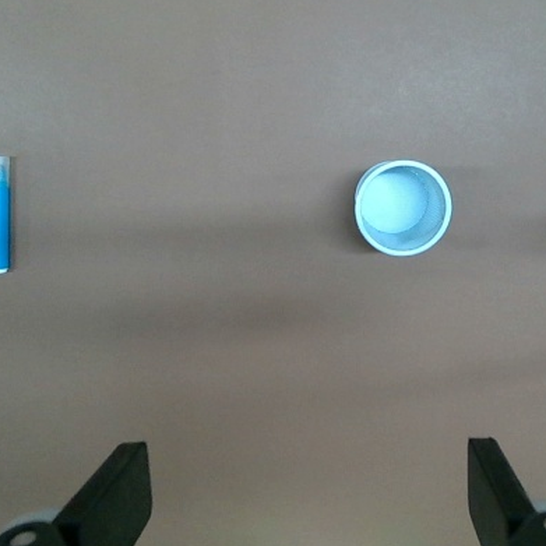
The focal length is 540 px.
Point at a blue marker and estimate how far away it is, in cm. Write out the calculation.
Location: (2, 162)
Opposite edges: (1, 157), (1, 273)
Apparent size = 273 - 157 = 116 px
True size ≈ 12.9 cm
Depth = focal length * true size / apparent size = 540 * 12.9 / 116 = 60.1 cm
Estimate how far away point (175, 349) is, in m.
0.633
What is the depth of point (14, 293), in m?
0.621
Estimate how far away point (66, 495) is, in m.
0.672
